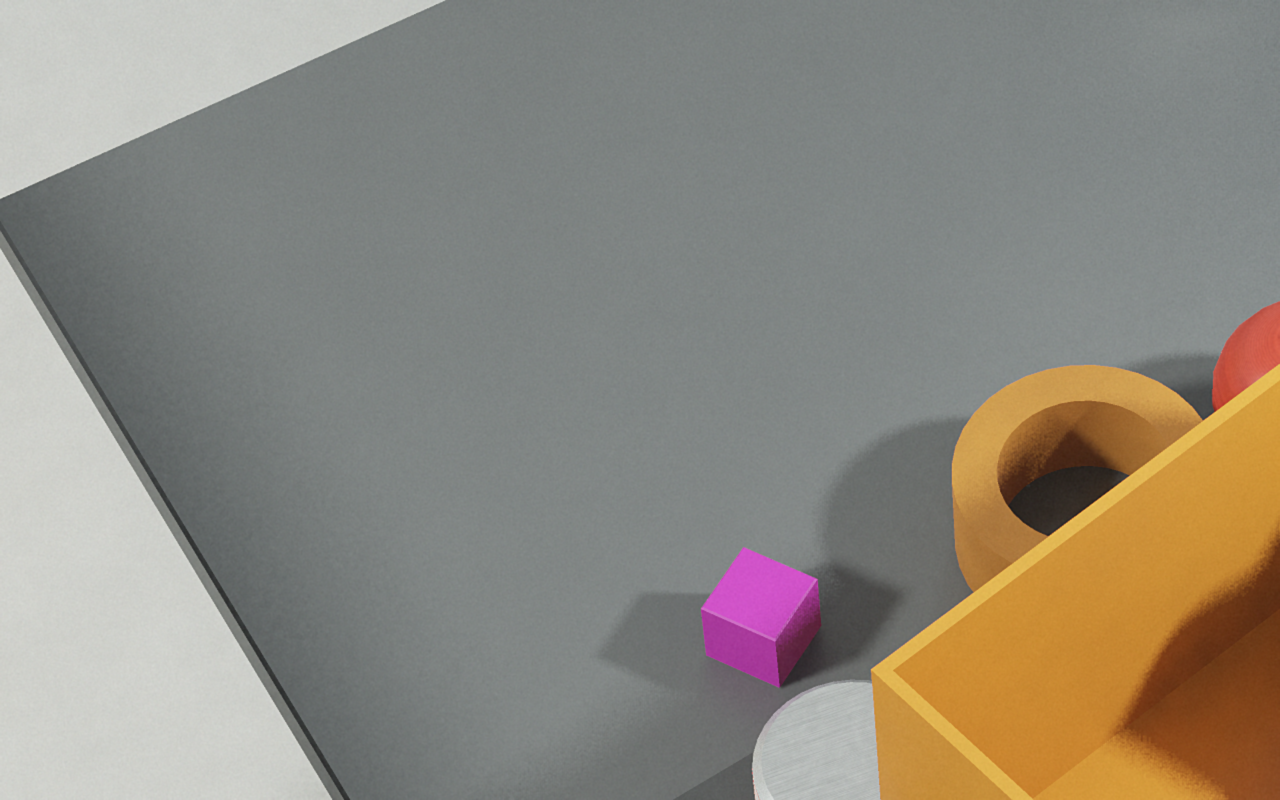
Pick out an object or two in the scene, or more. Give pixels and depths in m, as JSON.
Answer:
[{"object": "block", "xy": [761, 617], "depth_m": 2.363}]

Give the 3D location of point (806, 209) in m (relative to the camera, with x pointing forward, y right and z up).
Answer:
(2.543, 0.077, 0.088)

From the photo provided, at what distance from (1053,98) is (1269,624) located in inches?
12.40

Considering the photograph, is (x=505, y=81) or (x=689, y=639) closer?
(x=689, y=639)

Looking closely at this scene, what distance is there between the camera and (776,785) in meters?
2.31

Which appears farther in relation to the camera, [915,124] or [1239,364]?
[915,124]

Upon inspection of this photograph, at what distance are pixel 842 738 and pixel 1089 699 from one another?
10.5 cm

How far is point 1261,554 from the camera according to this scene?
2.34m

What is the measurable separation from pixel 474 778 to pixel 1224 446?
0.36 m

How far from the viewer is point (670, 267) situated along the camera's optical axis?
252.8 cm

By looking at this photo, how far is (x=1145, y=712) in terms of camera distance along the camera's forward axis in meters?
2.36

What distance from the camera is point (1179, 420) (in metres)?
2.39

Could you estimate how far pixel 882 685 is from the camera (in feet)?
7.15

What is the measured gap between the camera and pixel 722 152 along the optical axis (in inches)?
101.06

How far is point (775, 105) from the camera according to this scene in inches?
101.65

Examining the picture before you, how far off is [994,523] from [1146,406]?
90 mm

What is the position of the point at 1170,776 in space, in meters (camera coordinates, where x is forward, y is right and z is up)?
(2.337, 0.224, -0.159)

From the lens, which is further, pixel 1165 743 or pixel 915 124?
pixel 915 124
